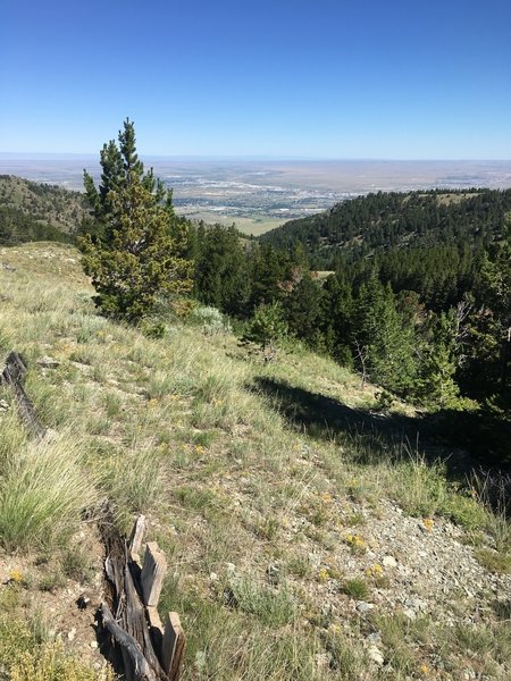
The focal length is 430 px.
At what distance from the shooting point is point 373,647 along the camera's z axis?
3324mm

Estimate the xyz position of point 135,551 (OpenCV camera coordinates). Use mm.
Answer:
(-889, 1564, 3191)

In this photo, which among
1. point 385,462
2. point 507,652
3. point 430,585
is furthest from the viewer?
point 385,462

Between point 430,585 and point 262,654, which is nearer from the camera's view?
point 262,654

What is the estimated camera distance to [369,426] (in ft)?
32.3

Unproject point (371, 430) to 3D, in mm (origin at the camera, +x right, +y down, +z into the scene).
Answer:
(2521, 1956, 9312)

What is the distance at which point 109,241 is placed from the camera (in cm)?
1459

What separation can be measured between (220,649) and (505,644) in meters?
2.37

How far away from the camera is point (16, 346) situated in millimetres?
7539

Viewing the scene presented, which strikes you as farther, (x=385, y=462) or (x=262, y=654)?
(x=385, y=462)

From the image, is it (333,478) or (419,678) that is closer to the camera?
(419,678)

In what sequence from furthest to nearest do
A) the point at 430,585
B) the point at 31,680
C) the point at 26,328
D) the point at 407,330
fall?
the point at 407,330 → the point at 26,328 → the point at 430,585 → the point at 31,680

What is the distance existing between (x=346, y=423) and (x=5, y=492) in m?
7.19

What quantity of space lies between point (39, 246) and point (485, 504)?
38.6 meters

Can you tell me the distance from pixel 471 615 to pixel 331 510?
67.6 inches

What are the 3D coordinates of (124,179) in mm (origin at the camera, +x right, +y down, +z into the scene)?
(-7189, -8807, 23562)

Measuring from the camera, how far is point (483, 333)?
13164 millimetres

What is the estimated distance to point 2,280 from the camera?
16.2 m

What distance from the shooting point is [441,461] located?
7.65m

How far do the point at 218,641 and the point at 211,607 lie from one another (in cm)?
37

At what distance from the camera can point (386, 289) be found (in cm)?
5528

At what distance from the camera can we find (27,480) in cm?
361

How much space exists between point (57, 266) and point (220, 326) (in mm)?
17558
